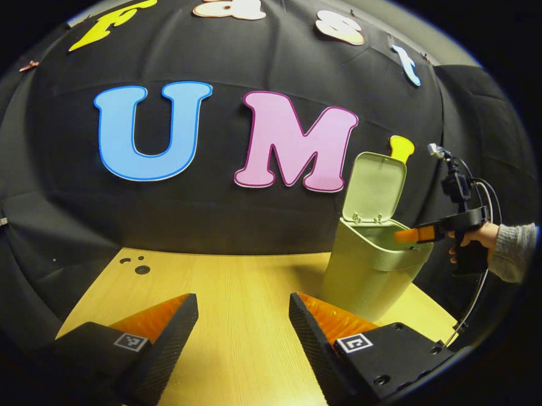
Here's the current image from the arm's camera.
### How far is the wooden table at column 228, row 284 to pixel column 216, row 153?
~44 centimetres

### Does pixel column 215, row 71 or the wooden table at column 228, row 284 sit farther from the camera?
The wooden table at column 228, row 284 is more distant.

### I'm trying to figure out if pixel column 207, row 262 or pixel column 241, row 300 is closer to the camera. Which?
Pixel column 241, row 300, by the look of it.

